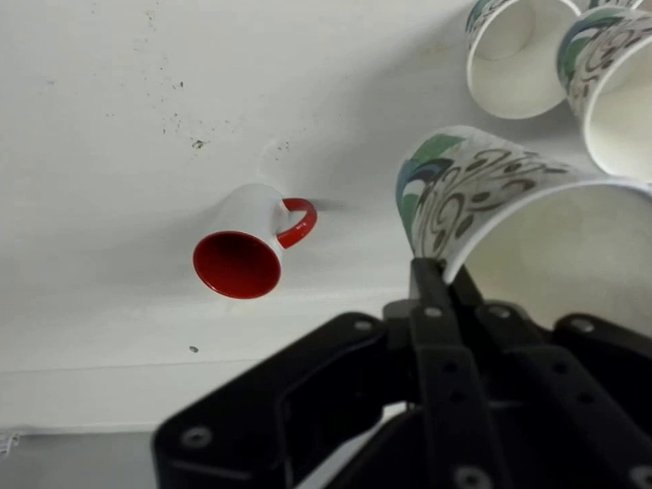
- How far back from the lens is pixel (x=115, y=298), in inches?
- 27.1 in
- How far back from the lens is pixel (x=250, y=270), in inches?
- 20.8 in
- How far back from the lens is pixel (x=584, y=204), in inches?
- 7.4 in
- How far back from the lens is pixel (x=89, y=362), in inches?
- 30.5 in
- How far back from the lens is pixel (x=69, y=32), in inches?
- 19.0 in
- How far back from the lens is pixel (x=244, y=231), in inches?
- 18.6 in
